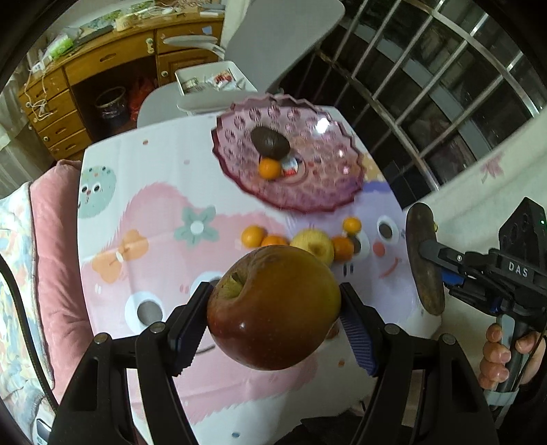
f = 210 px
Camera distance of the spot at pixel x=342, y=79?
About 59.3cm.

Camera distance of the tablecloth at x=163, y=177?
About 33.1cm.

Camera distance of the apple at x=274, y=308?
About 7.3cm.

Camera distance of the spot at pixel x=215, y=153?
About 29.1cm.

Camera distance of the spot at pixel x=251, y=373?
About 24.8cm.

